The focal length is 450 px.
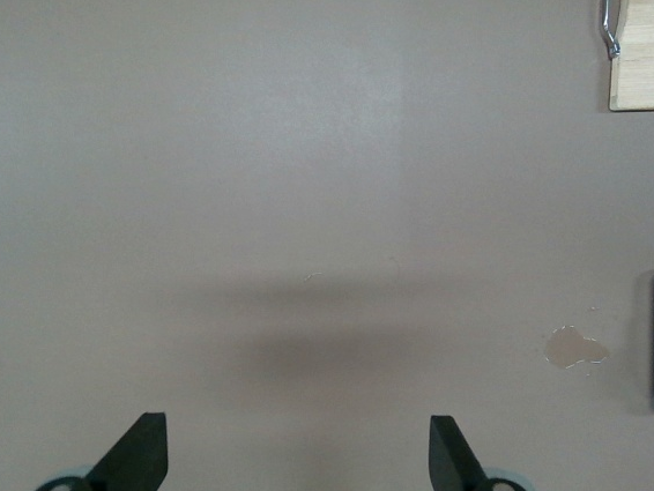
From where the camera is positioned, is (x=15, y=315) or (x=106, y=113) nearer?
(x=106, y=113)

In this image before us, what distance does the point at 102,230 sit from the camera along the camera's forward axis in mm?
576

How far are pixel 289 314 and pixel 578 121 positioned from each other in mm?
436

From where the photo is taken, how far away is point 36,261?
22.95 inches

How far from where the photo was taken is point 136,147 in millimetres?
562

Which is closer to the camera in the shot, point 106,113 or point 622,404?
point 106,113

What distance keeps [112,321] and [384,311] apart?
361 millimetres

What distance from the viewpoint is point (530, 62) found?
1.780 feet

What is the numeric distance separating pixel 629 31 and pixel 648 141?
0.435 ft

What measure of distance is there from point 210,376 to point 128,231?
21.9cm

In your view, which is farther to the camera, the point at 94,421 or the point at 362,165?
the point at 94,421

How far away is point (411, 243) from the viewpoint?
57.4 centimetres

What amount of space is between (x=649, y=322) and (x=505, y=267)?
0.689 ft

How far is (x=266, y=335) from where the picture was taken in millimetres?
592

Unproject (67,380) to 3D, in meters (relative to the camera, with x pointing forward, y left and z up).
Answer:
(0.604, 0.355, -0.185)

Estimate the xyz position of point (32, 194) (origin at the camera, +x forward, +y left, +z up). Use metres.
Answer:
(0.571, 0.376, 0.065)

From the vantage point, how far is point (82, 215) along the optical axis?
574 mm

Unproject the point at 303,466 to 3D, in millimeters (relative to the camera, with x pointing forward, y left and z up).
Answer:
(617, 33, -309)

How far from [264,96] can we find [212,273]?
23.2 cm

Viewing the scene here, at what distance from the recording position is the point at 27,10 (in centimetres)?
54.2

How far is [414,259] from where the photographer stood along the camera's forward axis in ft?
1.891
